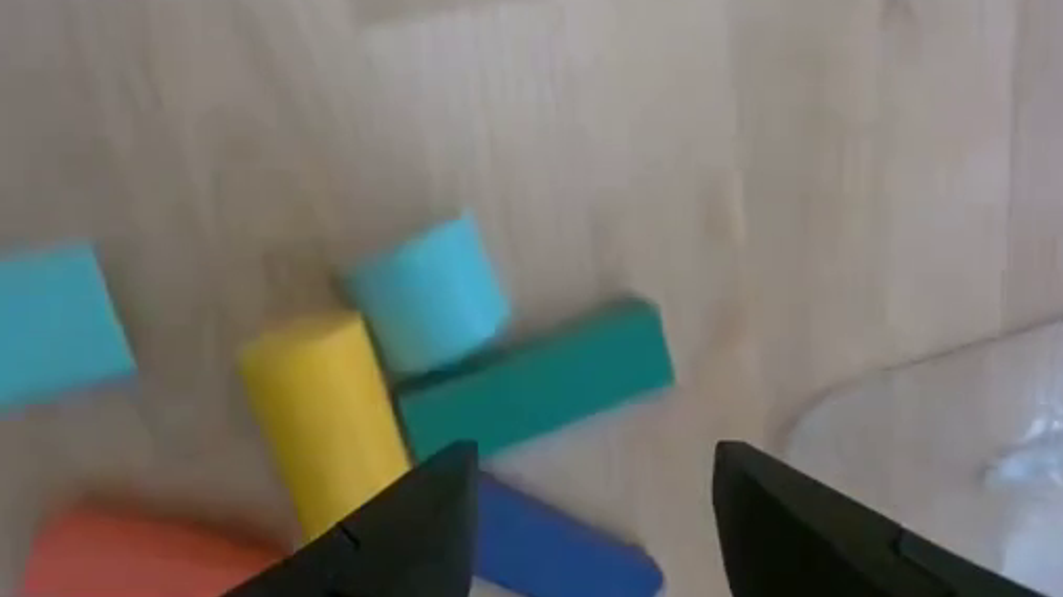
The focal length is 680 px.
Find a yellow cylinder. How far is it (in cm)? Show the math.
Pixel: (323, 417)
Edge pixels: (267, 442), (389, 399)
Apparent span = √((389 − 267)² + (442 − 399)²) = 129 px
Actual span ≈ 2.9 cm
Distance from the camera = focal length × actual span / apparent span = 680 × 2.9 / 129 = 15.3 cm
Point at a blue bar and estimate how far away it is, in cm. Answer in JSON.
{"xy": [560, 556], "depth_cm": 19.8}
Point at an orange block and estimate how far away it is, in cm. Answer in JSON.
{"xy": [133, 556], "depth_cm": 15.4}
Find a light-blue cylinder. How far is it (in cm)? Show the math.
Pixel: (428, 290)
Edge pixels: (403, 240), (462, 358)
Apparent span = √((462 − 403)² + (358 − 240)²) = 132 px
Actual span ≈ 3.2 cm
Distance from the camera = focal length × actual span / apparent span = 680 × 3.2 / 132 = 16.5 cm
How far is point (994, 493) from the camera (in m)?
0.251
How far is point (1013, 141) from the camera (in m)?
0.212
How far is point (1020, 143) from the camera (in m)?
0.213
